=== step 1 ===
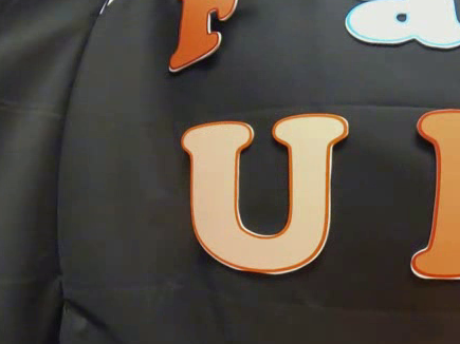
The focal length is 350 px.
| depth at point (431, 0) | 0.535 m |
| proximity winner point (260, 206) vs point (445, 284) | point (445, 284) |
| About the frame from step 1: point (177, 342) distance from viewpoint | 0.618 m |
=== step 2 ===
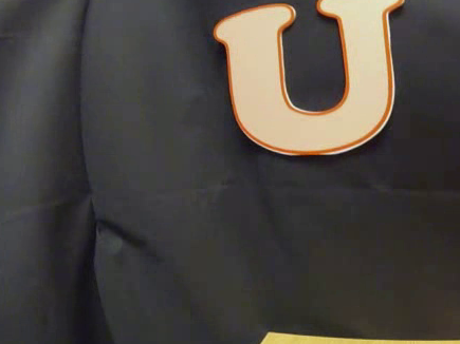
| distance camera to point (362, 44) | 0.469 m |
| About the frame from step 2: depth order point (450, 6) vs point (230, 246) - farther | point (230, 246) |
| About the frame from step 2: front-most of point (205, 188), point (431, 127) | point (431, 127) |
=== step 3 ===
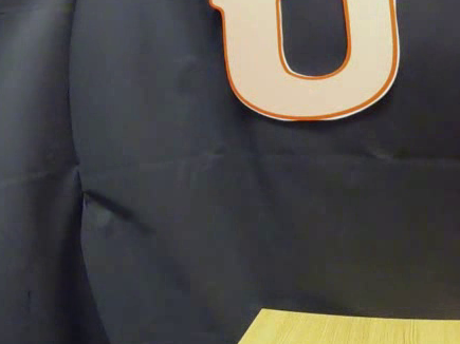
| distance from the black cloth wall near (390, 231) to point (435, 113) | 0.218 m |
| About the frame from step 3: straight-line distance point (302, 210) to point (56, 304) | 0.510 m |
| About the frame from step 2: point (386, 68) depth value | 0.455 m |
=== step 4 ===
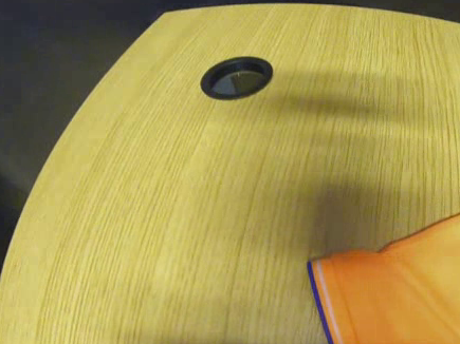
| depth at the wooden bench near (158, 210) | 0.216 m |
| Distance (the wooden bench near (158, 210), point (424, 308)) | 0.171 m |
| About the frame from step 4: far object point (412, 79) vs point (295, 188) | point (412, 79) |
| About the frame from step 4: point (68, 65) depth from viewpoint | 0.381 m |
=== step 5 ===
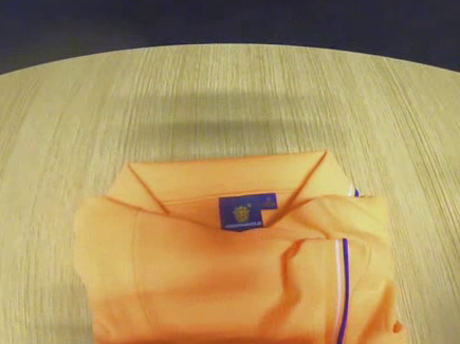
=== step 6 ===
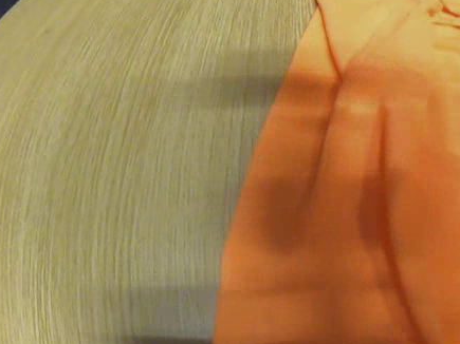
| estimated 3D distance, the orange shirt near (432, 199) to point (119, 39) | 0.266 m |
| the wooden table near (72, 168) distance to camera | 0.201 m |
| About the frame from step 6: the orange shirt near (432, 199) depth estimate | 0.151 m |
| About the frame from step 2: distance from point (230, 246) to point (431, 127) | 0.414 m |
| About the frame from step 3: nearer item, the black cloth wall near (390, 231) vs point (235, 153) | the black cloth wall near (390, 231) |
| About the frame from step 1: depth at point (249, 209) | 0.632 m |
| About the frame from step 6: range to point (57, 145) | 0.212 m |
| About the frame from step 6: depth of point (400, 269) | 0.140 m |
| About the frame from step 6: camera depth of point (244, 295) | 0.152 m |
